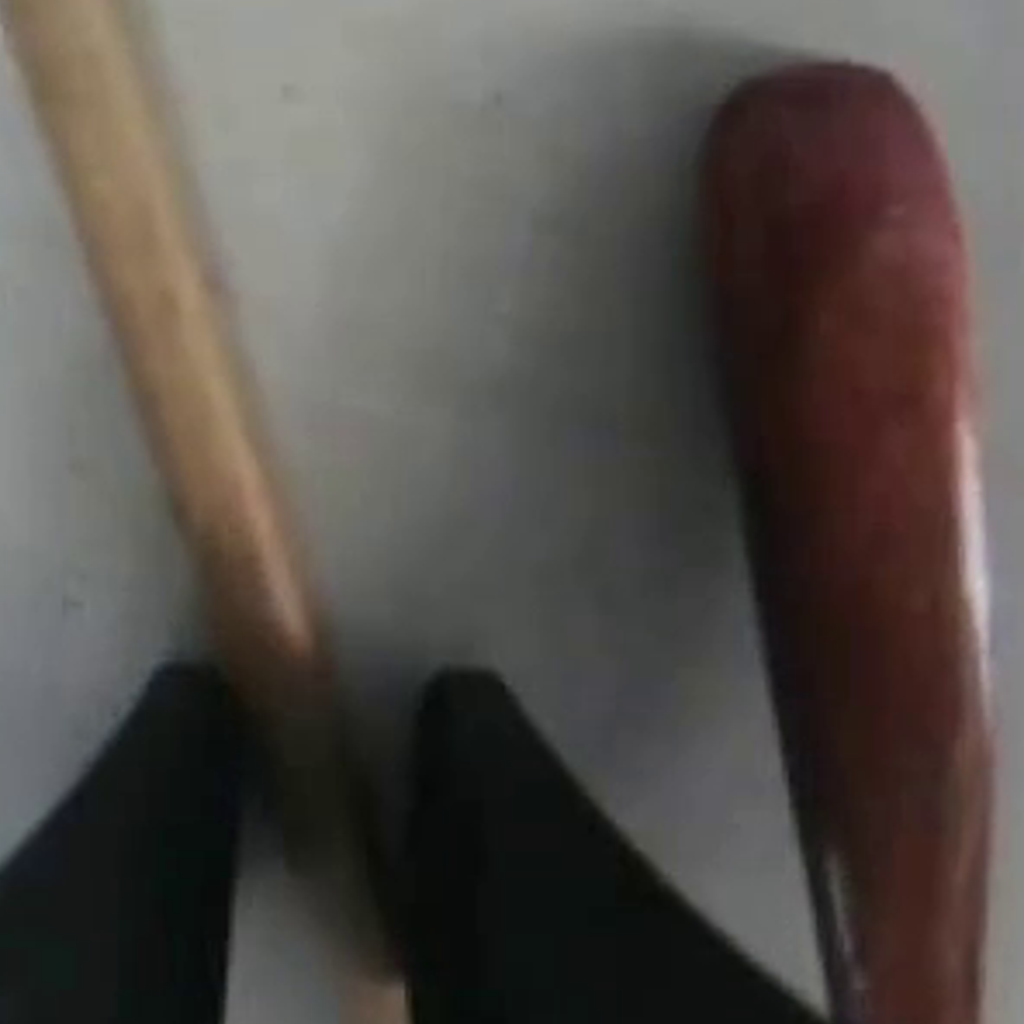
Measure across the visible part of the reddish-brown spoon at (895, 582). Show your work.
Actual size ≈ 1.5 cm
Edge pixels: (760, 603), (986, 569)
Size in pixels = √((986 − 760)² + (603 − 569)²) = 229 px
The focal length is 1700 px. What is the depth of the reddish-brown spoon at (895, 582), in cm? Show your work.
Distance = focal length × actual size ÷ size in pixels = 1700 × 1.5 ÷ 229 = 11.1 cm
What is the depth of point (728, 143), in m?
0.109
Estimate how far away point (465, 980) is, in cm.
9.4
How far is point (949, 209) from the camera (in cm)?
10.8
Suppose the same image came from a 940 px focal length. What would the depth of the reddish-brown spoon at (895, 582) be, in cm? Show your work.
Distance = focal length × actual size ÷ size in pixels = 940 × 1.5 ÷ 229 = 6.2 cm
